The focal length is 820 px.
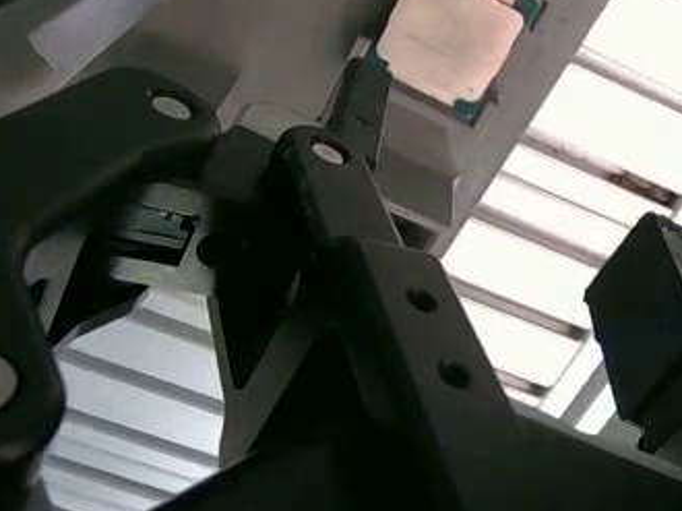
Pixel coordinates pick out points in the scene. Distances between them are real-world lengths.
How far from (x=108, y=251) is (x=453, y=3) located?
202mm

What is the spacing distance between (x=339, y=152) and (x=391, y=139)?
207 millimetres

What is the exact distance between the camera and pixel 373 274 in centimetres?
9.0

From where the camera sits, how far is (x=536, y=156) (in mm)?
329

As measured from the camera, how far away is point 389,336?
3.24 inches

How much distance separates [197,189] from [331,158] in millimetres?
21

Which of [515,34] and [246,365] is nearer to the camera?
[246,365]

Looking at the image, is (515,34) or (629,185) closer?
(515,34)

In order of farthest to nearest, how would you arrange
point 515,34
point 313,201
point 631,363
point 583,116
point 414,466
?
point 583,116, point 515,34, point 631,363, point 313,201, point 414,466

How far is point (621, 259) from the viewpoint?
0.151 metres

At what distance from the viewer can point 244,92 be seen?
1.057 feet

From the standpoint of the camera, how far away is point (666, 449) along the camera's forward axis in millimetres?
114

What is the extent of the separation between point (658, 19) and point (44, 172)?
26.1 centimetres

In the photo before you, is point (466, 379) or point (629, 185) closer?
point (466, 379)

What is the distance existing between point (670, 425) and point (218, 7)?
240mm

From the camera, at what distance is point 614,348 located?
5.50 inches

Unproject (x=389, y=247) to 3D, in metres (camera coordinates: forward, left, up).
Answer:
(0.097, -0.006, 0.001)

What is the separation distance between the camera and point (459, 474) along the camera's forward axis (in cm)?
7.0

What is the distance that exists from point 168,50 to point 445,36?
0.350ft

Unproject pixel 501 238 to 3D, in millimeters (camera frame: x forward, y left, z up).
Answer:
(352, -70, 7)

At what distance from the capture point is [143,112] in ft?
0.359

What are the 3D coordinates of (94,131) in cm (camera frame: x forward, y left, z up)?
(10.2, 2.9, 1.5)

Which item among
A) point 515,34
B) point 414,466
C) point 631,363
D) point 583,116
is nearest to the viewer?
point 414,466
